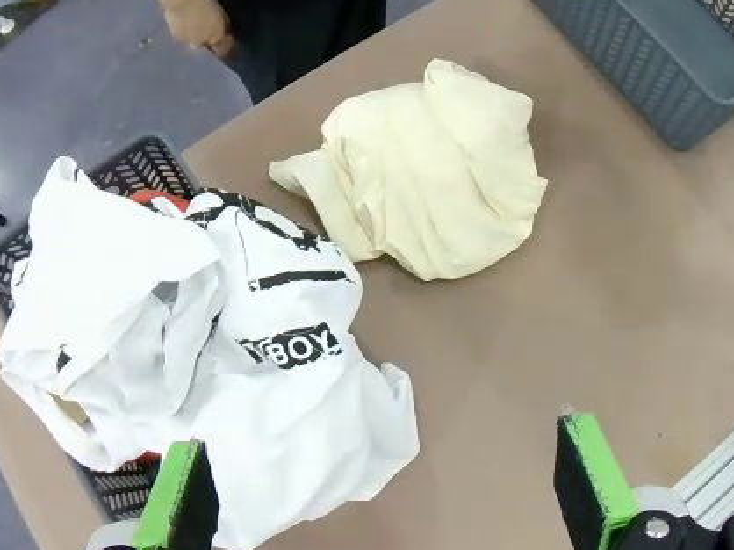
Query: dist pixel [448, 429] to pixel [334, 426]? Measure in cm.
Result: 17.1 cm
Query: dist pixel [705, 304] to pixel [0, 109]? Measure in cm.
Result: 202.9 cm
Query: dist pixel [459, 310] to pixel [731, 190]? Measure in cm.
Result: 34.7 cm
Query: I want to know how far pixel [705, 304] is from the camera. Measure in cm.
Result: About 60.1 cm.
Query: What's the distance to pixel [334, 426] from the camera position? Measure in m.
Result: Somewhere near 0.453 m.
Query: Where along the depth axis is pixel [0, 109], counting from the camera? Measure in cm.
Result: It's 178.5 cm away.
